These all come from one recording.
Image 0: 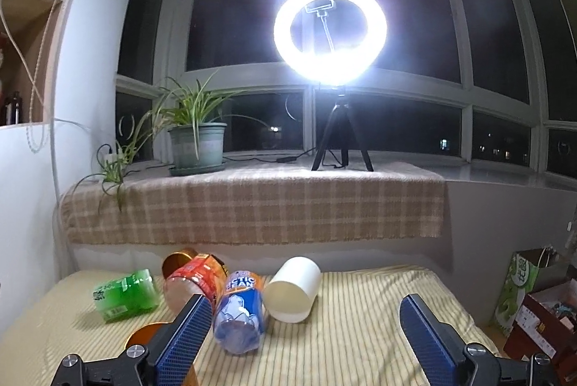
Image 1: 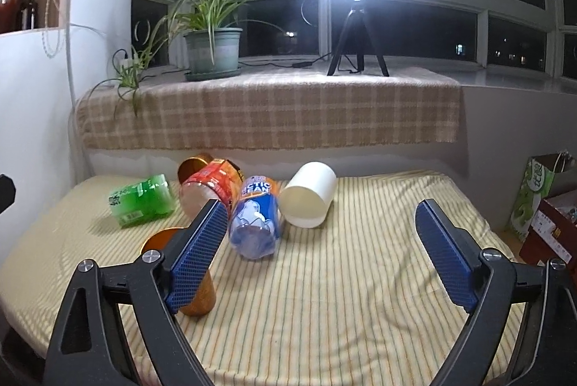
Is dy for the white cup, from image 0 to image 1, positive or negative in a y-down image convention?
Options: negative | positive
negative
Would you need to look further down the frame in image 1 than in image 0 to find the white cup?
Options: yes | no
no
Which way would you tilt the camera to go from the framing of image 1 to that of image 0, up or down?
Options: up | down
up
